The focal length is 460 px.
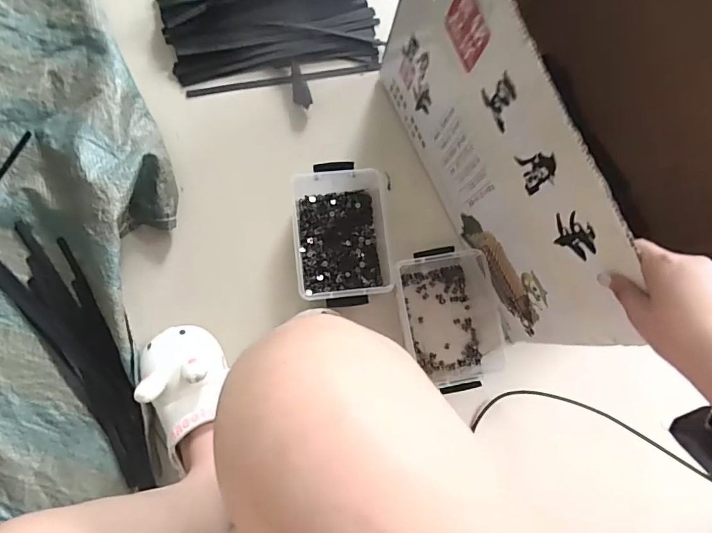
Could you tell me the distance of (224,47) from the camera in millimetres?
694

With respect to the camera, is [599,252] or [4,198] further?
[4,198]

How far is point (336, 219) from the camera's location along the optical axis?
67.4 cm

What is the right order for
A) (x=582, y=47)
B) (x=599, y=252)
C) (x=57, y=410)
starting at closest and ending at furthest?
(x=599, y=252) < (x=57, y=410) < (x=582, y=47)

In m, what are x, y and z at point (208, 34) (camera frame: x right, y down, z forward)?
(-0.219, -0.345, 0.679)

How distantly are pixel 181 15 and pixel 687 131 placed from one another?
0.714 m

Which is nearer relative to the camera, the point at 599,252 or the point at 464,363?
the point at 599,252

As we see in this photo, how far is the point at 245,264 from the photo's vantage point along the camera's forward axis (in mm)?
669

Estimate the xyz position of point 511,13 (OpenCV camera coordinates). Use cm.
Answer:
(12.7, -20.9, 38.4)

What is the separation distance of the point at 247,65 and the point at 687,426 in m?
0.700

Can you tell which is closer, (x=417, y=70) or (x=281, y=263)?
(x=417, y=70)

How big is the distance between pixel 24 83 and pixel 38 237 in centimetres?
23.6

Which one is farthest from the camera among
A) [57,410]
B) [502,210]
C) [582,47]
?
[582,47]

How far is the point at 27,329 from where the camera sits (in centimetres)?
62.5

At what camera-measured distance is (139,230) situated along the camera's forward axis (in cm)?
65.4

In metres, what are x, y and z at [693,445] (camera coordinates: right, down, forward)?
(0.245, 0.131, 0.343)

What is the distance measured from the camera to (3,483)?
1.951 feet

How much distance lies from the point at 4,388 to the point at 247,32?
1.996 feet

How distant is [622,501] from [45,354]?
79.2 cm

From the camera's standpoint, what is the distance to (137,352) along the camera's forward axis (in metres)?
0.603

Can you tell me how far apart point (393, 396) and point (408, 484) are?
0.038 metres

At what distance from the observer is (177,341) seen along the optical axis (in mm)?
584

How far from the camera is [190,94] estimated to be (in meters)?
0.701
